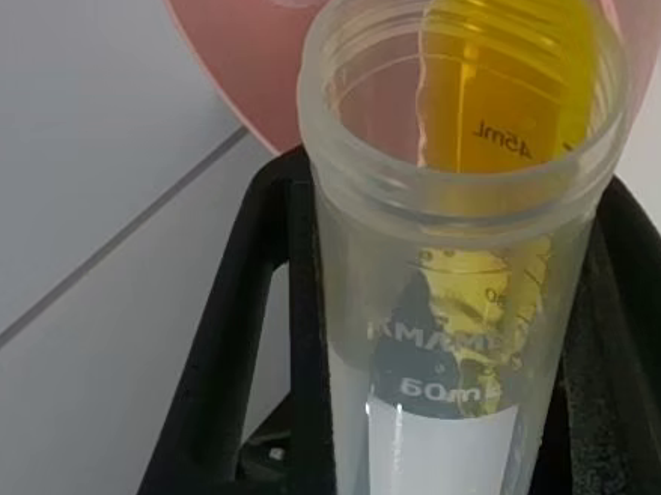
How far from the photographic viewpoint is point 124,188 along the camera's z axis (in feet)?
1.409

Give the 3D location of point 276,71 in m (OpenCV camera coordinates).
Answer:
(-0.017, -0.056, 0.306)

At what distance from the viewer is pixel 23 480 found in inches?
19.07

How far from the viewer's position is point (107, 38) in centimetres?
37.4

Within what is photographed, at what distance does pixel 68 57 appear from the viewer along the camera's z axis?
36.3 cm

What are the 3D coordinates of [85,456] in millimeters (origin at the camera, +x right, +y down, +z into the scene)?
(-130, 111, 523)

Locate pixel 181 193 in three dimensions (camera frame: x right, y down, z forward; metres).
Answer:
(-0.071, -0.026, 0.470)

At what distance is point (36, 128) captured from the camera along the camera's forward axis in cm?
36.7

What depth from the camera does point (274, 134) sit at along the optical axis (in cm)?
30.5

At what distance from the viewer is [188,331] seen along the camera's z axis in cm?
55.7

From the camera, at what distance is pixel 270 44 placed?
305 mm

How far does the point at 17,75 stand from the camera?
0.346 metres
